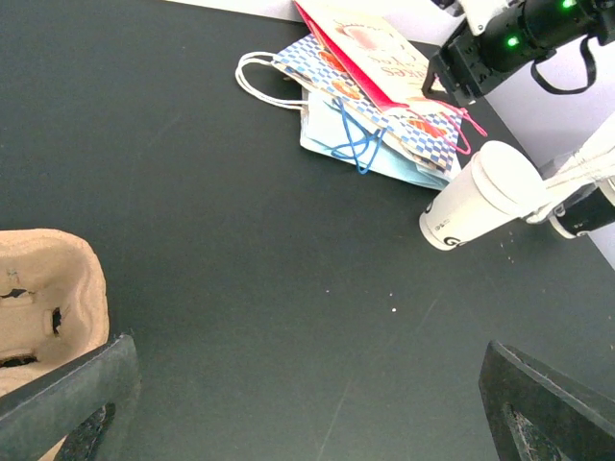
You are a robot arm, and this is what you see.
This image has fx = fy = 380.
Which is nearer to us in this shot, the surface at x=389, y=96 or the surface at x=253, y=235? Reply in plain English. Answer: The surface at x=253, y=235 is closer.
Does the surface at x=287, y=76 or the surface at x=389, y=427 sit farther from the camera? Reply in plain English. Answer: the surface at x=287, y=76
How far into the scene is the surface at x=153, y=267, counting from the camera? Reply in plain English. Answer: About 0.320 metres.
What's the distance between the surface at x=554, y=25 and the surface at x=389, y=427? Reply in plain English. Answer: About 0.381 metres.
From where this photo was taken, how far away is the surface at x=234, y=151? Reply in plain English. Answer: 0.424 metres from the camera.
